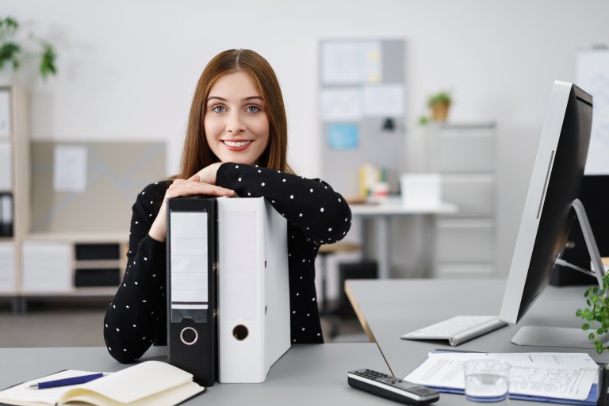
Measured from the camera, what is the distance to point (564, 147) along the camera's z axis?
1.01 m

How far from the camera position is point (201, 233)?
2.99ft

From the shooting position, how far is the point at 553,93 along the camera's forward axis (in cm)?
97

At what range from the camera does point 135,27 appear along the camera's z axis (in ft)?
15.7

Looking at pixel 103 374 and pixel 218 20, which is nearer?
pixel 103 374

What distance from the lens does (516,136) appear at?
15.8 feet

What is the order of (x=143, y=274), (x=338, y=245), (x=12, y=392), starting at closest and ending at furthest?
(x=12, y=392)
(x=143, y=274)
(x=338, y=245)

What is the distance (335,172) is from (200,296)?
12.8 feet

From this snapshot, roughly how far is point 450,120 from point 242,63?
3.75 metres

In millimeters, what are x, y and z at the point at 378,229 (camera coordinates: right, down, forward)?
(570, 204, 4648)

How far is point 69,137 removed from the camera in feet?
15.7

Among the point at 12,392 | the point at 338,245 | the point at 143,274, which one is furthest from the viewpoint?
the point at 338,245

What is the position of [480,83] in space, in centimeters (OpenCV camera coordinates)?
(139, -95, 480)

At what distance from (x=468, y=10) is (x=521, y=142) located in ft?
3.68

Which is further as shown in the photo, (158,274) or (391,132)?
(391,132)

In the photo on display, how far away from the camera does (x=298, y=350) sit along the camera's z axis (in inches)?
46.0

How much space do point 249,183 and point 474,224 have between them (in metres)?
3.61

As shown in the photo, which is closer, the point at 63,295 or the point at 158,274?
the point at 158,274

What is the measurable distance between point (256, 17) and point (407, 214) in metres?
2.06

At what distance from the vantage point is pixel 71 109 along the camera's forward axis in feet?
15.6

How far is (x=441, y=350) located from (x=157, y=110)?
13.3 ft

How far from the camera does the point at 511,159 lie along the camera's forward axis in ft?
15.9

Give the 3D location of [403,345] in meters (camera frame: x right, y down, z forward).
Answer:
(0.19, 0.28, 1.18)
